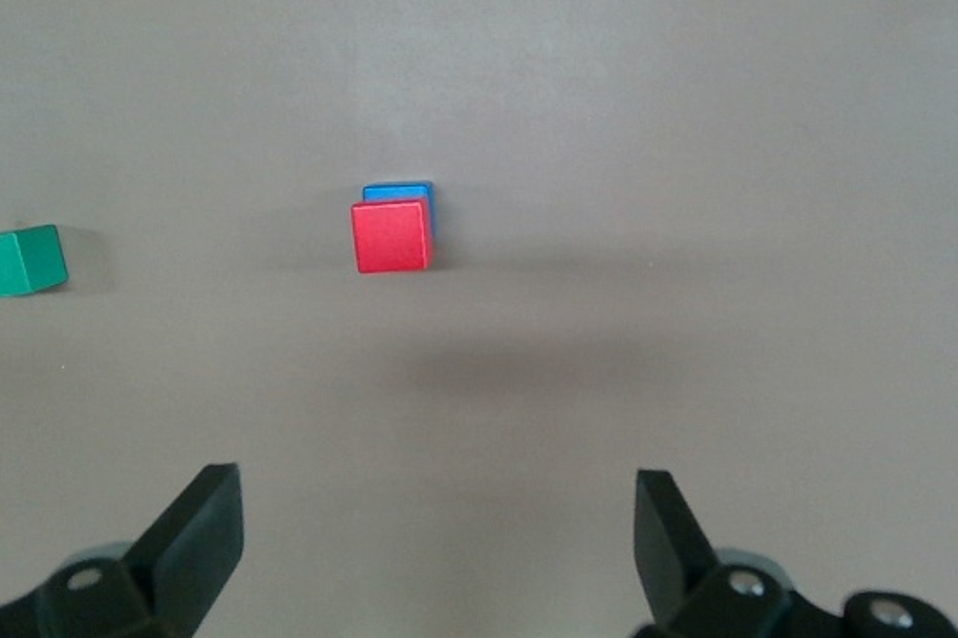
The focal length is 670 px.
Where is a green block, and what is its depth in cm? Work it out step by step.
Pixel: (6, 263)
Opposite edges: (7, 233), (17, 294)
Size in the image = √((17 - 7)² + (294 - 233)²) = 62 px
Real size ≈ 4.9 cm
Depth = focal length × real size / size in the image = 670 × 4.9 / 62 = 53.0 cm
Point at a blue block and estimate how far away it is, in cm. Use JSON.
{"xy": [377, 192], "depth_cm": 51.0}
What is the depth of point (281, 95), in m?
0.544
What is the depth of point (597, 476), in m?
0.593
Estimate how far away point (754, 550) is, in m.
0.604
